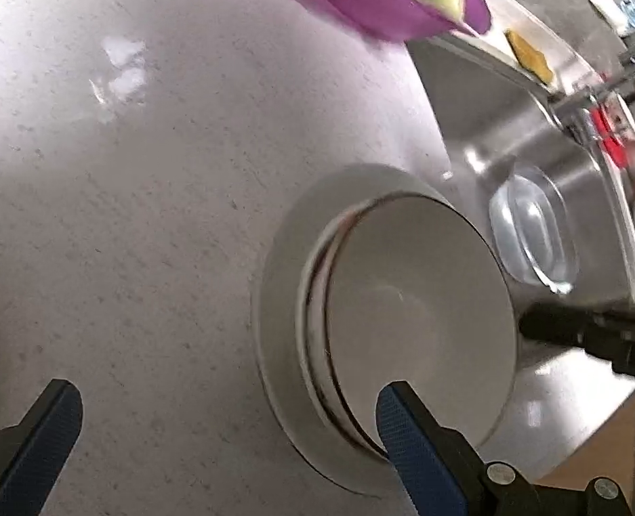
**Question:** Straight-line distance, the point at (427, 147) to the point at (301, 514) (millimeters)? Reply in plain English.
**Answer:** The 3D distance between the point at (427, 147) and the point at (301, 514) comes to 331 mm.

**Question:** Straight-line distance, the point at (257, 500) to the point at (346, 140) (millimeters)? Reply in plain English.
**Answer:** The 3D distance between the point at (257, 500) and the point at (346, 140) comes to 272 mm.

**Question:** Straight-line distance, the point at (343, 6) to the point at (233, 124) (millimeters)? Reply in plain English.
**Answer:** The 3D distance between the point at (343, 6) and the point at (233, 124) comes to 196 mm.

**Question:** what depth is the point at (233, 124) at
(in millimeters) Reply in plain English.
**Answer:** The estimated depth of the point at (233, 124) from the camera is 284 mm.

